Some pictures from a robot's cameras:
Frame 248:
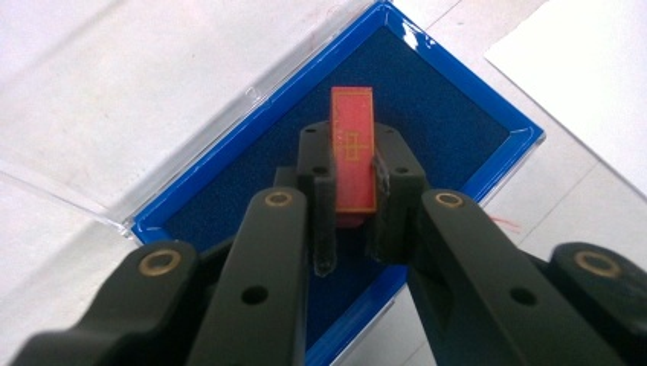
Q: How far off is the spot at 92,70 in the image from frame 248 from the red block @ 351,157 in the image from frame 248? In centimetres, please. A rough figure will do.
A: It's about 13 centimetres.
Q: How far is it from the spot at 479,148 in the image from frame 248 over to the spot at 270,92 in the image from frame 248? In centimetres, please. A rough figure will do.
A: Approximately 8 centimetres.
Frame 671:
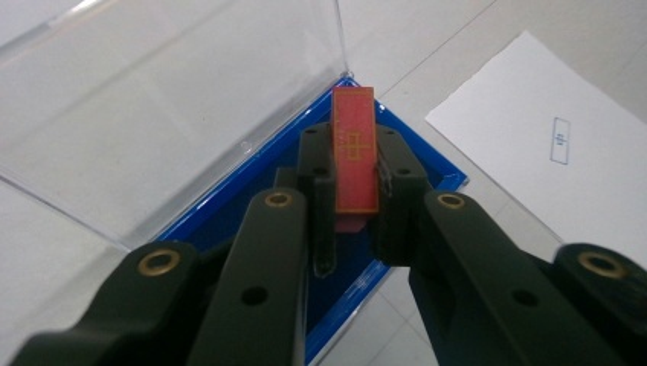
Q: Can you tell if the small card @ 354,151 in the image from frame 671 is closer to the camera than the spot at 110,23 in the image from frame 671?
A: yes
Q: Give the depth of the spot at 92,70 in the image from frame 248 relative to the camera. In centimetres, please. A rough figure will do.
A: Approximately 15 centimetres.
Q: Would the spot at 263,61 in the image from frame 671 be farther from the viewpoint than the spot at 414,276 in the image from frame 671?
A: yes
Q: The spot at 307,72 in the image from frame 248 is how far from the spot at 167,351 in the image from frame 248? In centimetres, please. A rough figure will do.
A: approx 10 centimetres
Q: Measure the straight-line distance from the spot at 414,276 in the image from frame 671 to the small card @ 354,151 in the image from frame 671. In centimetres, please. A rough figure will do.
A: Approximately 4 centimetres.
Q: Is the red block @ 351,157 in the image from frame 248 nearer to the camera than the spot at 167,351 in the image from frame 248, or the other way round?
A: It looks like the spot at 167,351 in the image from frame 248 is nearer.
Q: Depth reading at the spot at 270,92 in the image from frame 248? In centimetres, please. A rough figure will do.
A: I'd say 12 centimetres.
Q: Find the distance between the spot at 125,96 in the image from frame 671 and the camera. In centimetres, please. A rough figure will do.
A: Looks like 18 centimetres.
